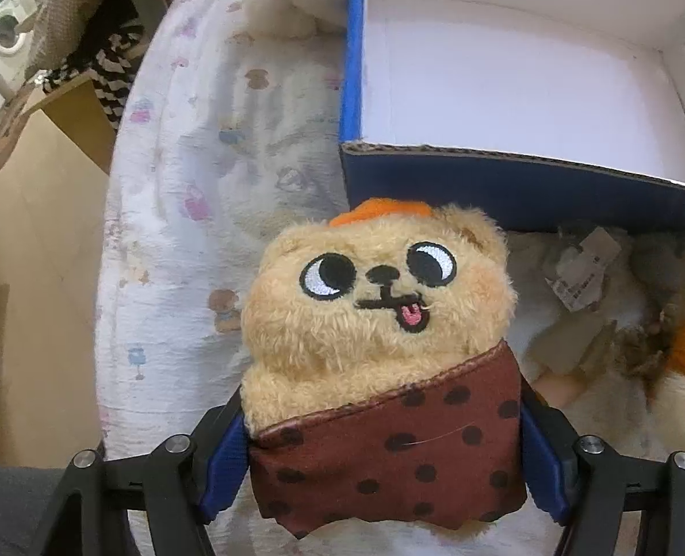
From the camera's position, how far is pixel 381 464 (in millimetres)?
81

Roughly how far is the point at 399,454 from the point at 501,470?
3.0cm

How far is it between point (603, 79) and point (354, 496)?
1.124 ft

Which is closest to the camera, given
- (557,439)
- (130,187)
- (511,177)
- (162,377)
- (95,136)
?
(557,439)

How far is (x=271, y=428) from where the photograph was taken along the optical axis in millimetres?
86

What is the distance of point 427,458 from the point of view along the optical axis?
80 millimetres

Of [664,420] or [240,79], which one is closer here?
[664,420]

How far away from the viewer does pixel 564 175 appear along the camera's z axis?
9.8cm

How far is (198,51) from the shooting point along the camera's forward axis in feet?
0.880

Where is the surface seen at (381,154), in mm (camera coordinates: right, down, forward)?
(11, -35, 97)

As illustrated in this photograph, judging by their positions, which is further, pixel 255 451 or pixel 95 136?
pixel 95 136

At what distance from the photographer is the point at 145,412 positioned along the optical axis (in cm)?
14.9

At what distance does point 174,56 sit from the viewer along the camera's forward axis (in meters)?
0.263

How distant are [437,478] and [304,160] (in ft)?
0.656

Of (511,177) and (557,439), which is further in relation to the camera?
(511,177)

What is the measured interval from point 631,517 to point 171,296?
0.303 meters

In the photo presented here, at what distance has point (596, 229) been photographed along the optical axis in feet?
0.537

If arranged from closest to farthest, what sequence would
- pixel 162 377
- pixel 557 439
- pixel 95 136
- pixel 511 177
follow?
pixel 557 439 < pixel 511 177 < pixel 162 377 < pixel 95 136

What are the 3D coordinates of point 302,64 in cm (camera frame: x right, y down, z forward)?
(-3.8, -17.8, 25.9)

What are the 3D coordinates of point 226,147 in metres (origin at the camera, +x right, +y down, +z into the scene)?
(-0.084, -0.092, 0.231)

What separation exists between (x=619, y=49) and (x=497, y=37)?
0.143 meters

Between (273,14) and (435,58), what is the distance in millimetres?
158

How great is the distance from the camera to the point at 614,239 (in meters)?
0.171
